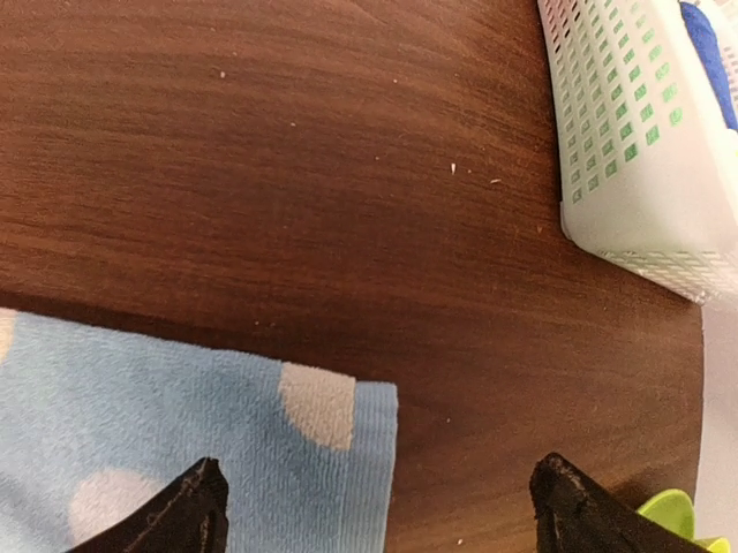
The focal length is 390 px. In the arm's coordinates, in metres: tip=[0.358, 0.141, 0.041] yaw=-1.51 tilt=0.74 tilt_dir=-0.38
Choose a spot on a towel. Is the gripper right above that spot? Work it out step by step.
Towel: at (108, 411)
Going straight down, the gripper lands at: (345, 458)
Offset right in the image ≈ -0.077 m
Offset up in the image ≈ 0.014 m
Image right, in the arm's axes = (cos(yaw), sin(yaw)) = (cos(-1.51), sin(-1.51)) = (0.061, -0.998)
Image up, in the arm's axes = (-sin(yaw), cos(yaw)) = (0.998, 0.061)
Move = offset right × image right + offset up × image up = -0.077 × (0.061, -0.998) + 0.014 × (0.998, 0.061) = (0.009, 0.078) m
New position = tip + move = (0.358, 0.141) + (0.009, 0.078) = (0.367, 0.219) m
Length of the move = √(0.009² + 0.078²) = 0.079 m
Lined up (within 0.02 m)? 0.079 ≥ 0.02, so no
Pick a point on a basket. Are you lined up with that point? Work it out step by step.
Basket: at (649, 150)
Going straight down, the gripper lands at: (345, 458)
Offset right in the image ≈ 0.093 m
Offset up in the image ≈ 0.102 m
Image right, in the arm's axes = (cos(yaw), sin(yaw)) = (cos(-1.51), sin(-1.51)) = (0.061, -0.998)
Image up, in the arm's axes = (-sin(yaw), cos(yaw)) = (0.998, 0.061)
Move = offset right × image right + offset up × image up = 0.093 × (0.061, -0.998) + 0.102 × (0.998, 0.061) = (0.107, -0.087) m
New position = tip + move = (0.358, 0.141) + (0.107, -0.087) = (0.465, 0.054) m
Length of the move = √(0.107² + (-0.087)²) = 0.138 m
Lined up (within 0.02 m)? 0.138 ≥ 0.02, so no
